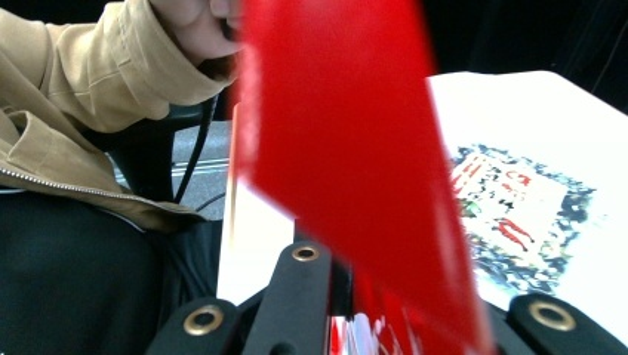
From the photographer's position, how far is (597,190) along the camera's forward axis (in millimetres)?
330

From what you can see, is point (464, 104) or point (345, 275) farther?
point (464, 104)

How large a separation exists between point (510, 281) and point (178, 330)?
0.278m

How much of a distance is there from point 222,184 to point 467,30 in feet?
3.746

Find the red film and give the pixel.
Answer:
[356,148]

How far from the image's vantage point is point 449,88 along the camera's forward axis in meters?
0.528

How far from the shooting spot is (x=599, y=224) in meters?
0.299

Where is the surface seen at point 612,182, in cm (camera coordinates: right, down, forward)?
(31.6, 0.5, 33.9)

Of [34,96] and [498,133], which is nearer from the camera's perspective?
[34,96]

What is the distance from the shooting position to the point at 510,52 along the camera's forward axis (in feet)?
4.287

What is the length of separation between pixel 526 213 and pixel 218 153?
139.6 cm

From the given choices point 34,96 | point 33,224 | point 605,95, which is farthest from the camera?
point 605,95

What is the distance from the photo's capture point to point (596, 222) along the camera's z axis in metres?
0.300

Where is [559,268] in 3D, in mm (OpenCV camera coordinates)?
(205, 76, 267)

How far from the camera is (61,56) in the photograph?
0.335m

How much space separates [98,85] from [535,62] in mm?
1607

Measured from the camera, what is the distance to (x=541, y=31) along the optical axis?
1.260 m

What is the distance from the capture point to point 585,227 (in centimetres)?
29.6
